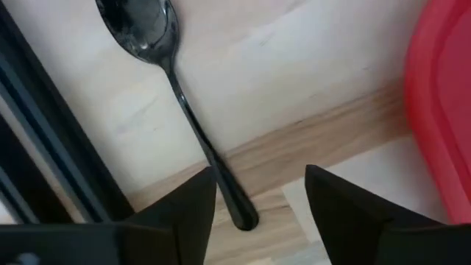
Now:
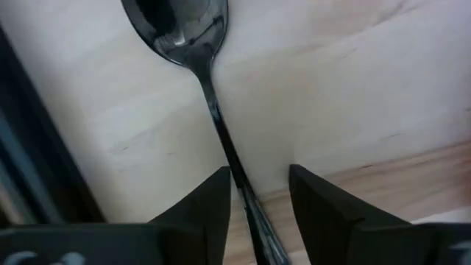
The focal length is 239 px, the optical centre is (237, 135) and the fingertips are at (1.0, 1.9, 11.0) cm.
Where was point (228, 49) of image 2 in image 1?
[184, 47]
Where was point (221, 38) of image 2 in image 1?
[176, 39]
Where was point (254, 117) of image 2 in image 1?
[210, 95]
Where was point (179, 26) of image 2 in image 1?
[141, 34]
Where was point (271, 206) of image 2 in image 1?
[234, 160]
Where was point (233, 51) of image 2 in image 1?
[188, 47]
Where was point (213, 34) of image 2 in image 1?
[169, 38]
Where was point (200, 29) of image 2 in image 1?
[158, 35]
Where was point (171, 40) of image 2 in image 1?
[138, 45]
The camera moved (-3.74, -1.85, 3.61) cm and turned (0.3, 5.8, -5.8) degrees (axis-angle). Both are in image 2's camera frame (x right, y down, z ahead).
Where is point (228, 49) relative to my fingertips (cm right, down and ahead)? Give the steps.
Match in image 1: (184, 47)
Lens distortion: small
With the camera's turn undone = (184, 47) rotated by (-0.3, -5.8, 5.8) degrees = (168, 40)
Shift in x = 168 - 228 = -60 px
Pixels from centre = 168 - 237 = -69 px
Depth = (focal length * move right - pixels from centre * move ahead) / shift = (239 * (-3.74) - (-69) * 3.61) / (-60) = (-893.86 - (-249.09)) / (-60) = -644.77 / (-60) = 10.7 cm
Right of the camera = (x - centre x) * depth / focal length = (228 - 237) * 10.7 / 239 = -0.4 cm
Down from the camera = (y - centre y) * depth / focal length = (49 - 135) * 10.7 / 239 = -3.9 cm
From the fingertips = (right, down, depth) - fingertips = (-0.4, -3.9, 10.7) - (1.0, 1.9, 11.0) = (-1.4, -5.8, -0.3) cm
If I closed now, would that point be between the fingertips? no
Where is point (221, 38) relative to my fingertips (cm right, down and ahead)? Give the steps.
Match in image 1: (176, 39)
Lens distortion: small
With the camera's turn undone = (176, 39) rotated by (-0.3, -5.8, 5.8) degrees = (160, 31)
Shift in x = 160 - 221 = -61 px
Pixels from centre = 160 - 237 = -77 px
Depth = (focal length * move right - pixels from centre * move ahead) / shift = (239 * (-3.74) - (-77) * 3.61) / (-61) = (-893.86 - (-277.97)) / (-61) = -615.89 / (-61) = 10.1 cm
Right of the camera = (x - centre x) * depth / focal length = (221 - 237) * 10.1 / 239 = -0.7 cm
Down from the camera = (y - centre y) * depth / focal length = (38 - 135) * 10.1 / 239 = -4.1 cm
From the fingertips = (right, down, depth) - fingertips = (-0.7, -4.1, 10.1) - (1.0, 1.9, 11.0) = (-1.7, -6.0, -0.9) cm
If I closed now, would that point be between the fingertips? no
